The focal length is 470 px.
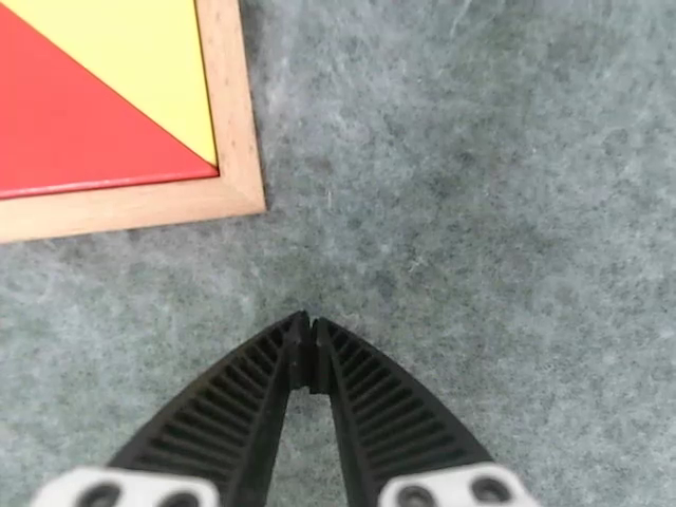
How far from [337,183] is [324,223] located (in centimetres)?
1.2

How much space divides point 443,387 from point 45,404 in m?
0.107

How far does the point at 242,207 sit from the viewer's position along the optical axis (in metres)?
0.120

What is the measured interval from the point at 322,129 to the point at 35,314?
0.088 m

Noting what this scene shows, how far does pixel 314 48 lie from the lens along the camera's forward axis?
0.127 meters

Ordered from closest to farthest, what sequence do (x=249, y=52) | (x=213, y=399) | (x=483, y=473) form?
(x=483, y=473) → (x=213, y=399) → (x=249, y=52)

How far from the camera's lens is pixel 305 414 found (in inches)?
5.23

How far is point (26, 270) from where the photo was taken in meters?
0.121

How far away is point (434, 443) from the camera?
0.085 meters

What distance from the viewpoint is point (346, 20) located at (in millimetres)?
128

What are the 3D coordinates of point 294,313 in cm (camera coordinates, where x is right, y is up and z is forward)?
(-1.4, -1.6, 12.8)

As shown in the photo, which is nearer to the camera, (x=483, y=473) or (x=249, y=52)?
(x=483, y=473)

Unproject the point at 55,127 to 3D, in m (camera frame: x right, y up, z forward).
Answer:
(-0.068, 0.029, 0.111)

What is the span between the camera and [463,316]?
13.8 centimetres

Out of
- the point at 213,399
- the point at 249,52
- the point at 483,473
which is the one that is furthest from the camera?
the point at 249,52

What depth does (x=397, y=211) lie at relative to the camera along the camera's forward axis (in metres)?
0.133

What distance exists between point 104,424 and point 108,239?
49mm

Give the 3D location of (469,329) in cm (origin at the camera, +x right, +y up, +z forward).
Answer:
(3.6, -2.2, 13.8)

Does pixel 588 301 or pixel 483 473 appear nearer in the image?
pixel 483 473

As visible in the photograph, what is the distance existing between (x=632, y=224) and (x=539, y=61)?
56 millimetres

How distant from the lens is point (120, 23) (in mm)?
112

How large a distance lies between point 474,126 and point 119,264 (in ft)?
0.339
